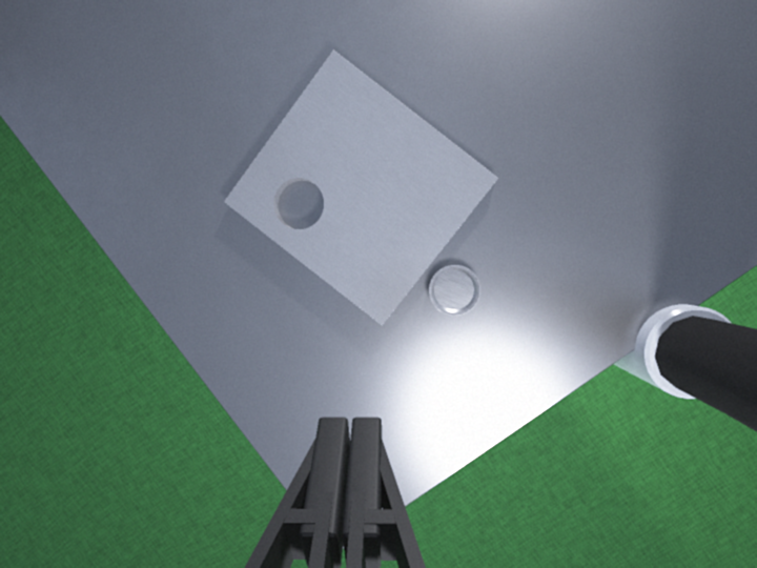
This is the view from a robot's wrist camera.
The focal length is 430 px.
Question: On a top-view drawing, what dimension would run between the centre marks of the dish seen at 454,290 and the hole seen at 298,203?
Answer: ~17.9 centimetres.

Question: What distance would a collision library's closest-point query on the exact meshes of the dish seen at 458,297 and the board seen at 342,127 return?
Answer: ~1.0 centimetres.

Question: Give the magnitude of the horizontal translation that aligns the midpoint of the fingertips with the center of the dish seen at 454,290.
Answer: ~6.3 centimetres.

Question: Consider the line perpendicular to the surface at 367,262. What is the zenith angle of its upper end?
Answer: ~0°.

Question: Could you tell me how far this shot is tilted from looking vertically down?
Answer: ~5°.

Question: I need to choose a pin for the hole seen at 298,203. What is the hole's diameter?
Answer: ~5.1 centimetres.

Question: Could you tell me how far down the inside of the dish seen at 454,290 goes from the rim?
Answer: ~0.7 centimetres.

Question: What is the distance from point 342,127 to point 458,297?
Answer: ~20.5 centimetres.

